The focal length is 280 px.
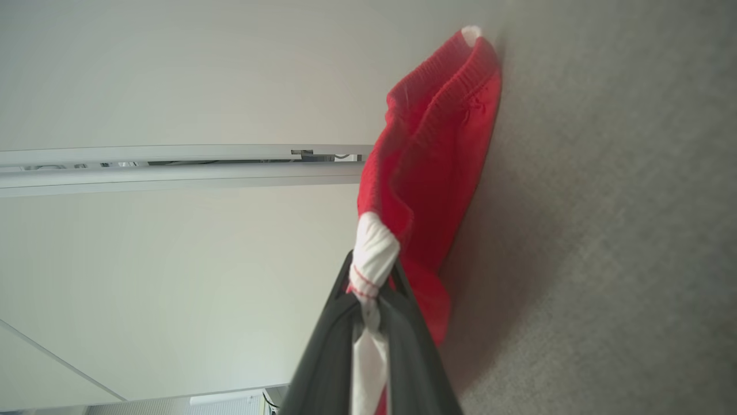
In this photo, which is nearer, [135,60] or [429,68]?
[429,68]

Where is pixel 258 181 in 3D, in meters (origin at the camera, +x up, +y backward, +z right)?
(0.085, -0.485, -0.189)

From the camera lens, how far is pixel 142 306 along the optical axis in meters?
0.640

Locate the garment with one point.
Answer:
[426, 173]

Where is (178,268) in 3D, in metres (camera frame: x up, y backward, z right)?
(-0.078, -0.586, -0.396)

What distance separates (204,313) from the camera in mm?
692

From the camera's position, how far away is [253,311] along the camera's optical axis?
0.713 metres

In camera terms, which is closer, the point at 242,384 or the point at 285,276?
the point at 285,276

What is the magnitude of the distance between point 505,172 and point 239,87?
38.2 centimetres

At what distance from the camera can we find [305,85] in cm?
39.4

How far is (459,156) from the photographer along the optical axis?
175 millimetres

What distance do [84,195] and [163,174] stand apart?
0.134 m

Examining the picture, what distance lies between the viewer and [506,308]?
14.8 cm

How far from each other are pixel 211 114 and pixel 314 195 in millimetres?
198

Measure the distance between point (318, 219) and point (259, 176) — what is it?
13.3cm

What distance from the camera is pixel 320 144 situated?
45.9cm

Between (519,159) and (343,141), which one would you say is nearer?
(519,159)

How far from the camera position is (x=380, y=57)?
15.00 inches
